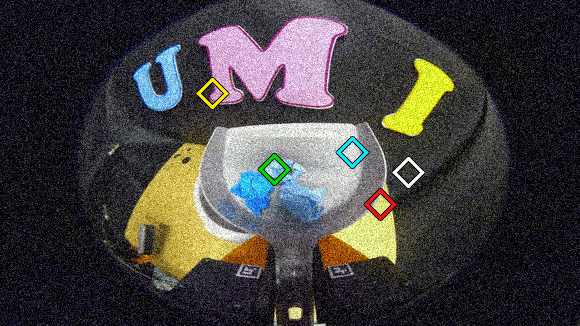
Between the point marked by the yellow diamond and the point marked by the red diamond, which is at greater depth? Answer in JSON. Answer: {"result": "point marked by the red diamond"}
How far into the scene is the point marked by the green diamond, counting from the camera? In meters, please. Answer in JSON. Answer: {"result_m": 0.172}
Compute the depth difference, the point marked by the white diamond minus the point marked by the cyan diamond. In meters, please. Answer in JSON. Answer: {"result_m": 0.330}
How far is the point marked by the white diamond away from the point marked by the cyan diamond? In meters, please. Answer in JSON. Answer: {"result_m": 0.563}
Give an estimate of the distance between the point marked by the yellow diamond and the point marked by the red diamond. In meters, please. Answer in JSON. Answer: {"result_m": 0.729}
